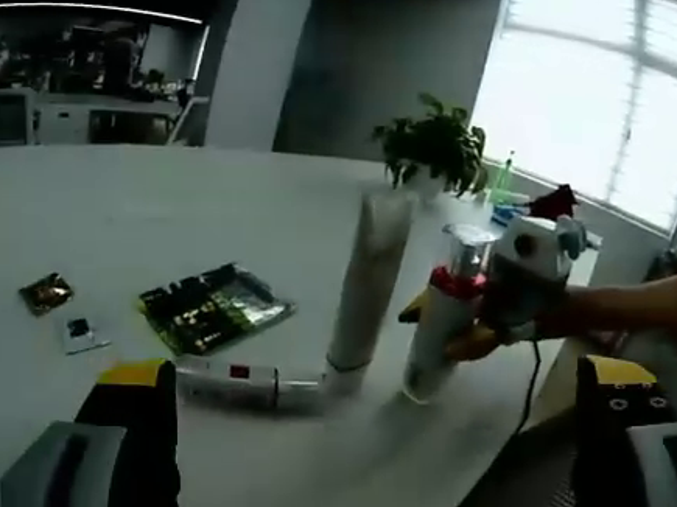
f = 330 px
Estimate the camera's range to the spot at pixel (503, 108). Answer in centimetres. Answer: 210.7 centimetres
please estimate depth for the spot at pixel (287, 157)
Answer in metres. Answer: 1.244 metres
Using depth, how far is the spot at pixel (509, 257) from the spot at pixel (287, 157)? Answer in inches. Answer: 42.8 inches
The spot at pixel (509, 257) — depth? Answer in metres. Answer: 0.297 metres
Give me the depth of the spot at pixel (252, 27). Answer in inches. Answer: 90.3 inches
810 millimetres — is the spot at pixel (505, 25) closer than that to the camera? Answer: No
